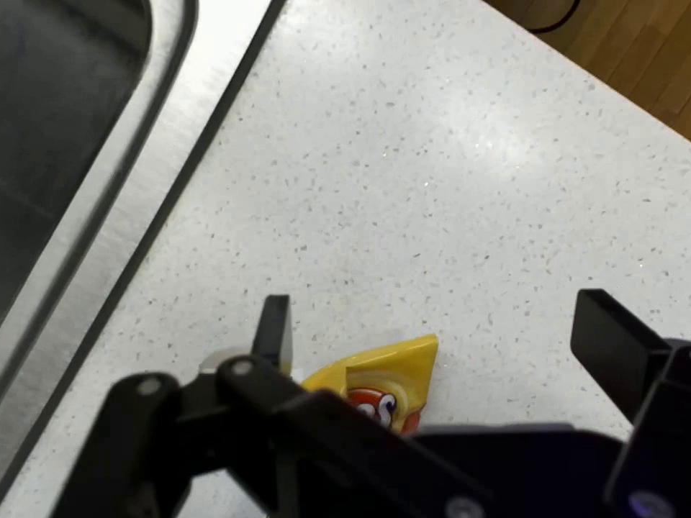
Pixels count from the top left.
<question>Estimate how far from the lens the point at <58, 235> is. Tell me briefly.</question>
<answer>In this image, the depth of the point at <58, 235> is roughly 0.286 m.</answer>
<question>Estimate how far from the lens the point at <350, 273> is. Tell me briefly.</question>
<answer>In this image, the depth of the point at <350, 273> is roughly 0.308 m.</answer>
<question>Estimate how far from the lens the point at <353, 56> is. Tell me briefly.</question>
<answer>In this image, the depth of the point at <353, 56> is roughly 0.295 m.</answer>
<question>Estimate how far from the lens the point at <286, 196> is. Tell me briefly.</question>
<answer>In this image, the depth of the point at <286, 196> is roughly 0.301 m.</answer>
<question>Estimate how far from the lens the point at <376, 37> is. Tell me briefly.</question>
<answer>In this image, the depth of the point at <376, 37> is roughly 0.295 m.</answer>
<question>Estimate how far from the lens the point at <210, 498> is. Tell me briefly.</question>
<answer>In this image, the depth of the point at <210, 498> is roughly 0.312 m.</answer>
